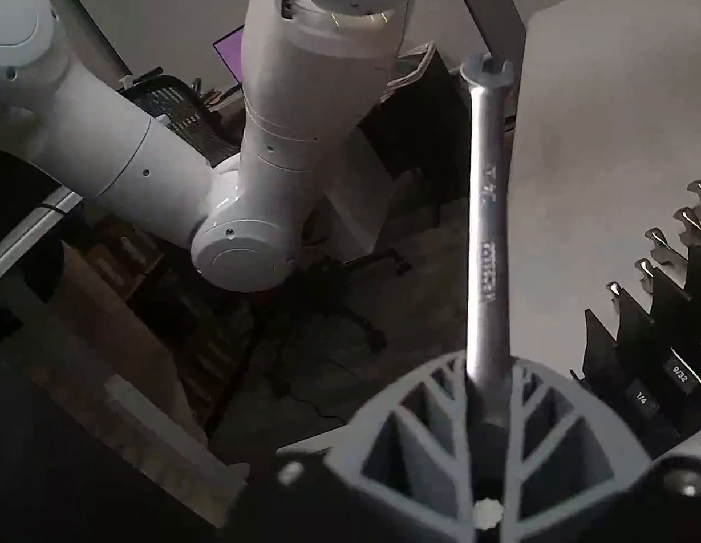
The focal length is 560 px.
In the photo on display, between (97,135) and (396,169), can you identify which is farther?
(396,169)

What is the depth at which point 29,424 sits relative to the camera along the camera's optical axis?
381 mm

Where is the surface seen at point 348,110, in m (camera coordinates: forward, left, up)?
(0.439, 0.006, 0.126)

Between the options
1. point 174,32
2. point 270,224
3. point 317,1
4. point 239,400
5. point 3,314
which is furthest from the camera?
point 174,32

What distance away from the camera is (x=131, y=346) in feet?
4.95

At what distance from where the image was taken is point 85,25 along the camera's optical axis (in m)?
2.82

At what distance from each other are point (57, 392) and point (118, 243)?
31.04 inches

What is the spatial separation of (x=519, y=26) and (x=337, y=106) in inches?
83.83

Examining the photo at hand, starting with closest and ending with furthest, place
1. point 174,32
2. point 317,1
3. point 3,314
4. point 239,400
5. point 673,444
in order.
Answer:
point 673,444 → point 317,1 → point 3,314 → point 239,400 → point 174,32

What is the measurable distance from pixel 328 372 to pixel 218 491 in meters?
0.59

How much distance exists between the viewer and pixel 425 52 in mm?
2318

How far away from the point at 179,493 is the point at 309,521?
162.9 centimetres

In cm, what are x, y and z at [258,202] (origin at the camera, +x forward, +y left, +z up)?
(52.0, 8.5, 6.1)

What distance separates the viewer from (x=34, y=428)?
1.257ft

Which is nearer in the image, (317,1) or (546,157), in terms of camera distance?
(317,1)

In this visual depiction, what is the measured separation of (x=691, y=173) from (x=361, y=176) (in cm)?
233.3

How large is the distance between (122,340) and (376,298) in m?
0.95

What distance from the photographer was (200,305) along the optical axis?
2264 mm

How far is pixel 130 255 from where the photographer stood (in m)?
2.07

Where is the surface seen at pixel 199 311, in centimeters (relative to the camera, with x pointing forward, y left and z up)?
(225.7, 57.7, -15.6)

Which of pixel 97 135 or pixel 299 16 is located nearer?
pixel 299 16

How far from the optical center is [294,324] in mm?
2295

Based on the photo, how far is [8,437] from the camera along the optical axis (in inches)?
14.49
